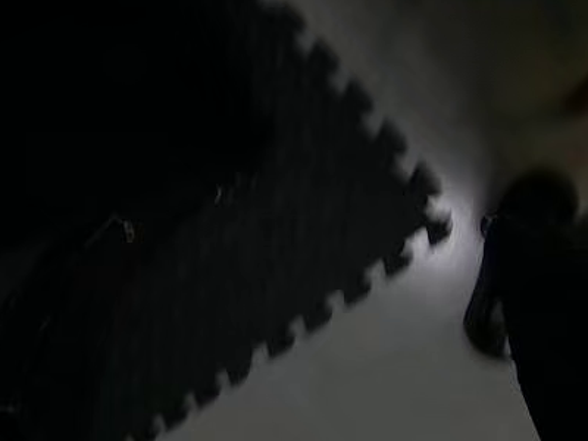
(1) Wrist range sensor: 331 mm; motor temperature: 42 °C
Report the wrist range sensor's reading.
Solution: 331 mm
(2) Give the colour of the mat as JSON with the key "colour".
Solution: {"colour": "black"}
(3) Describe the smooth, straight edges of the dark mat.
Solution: The dark mat's edges aren't smooth and straight; they have interlocking, puzzle-style tabs.
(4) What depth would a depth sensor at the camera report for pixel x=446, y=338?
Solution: About 63.2 centimeters
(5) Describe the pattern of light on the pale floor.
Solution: The floor has a soft bright glow near the mat's corner that fades into shadow farther away.
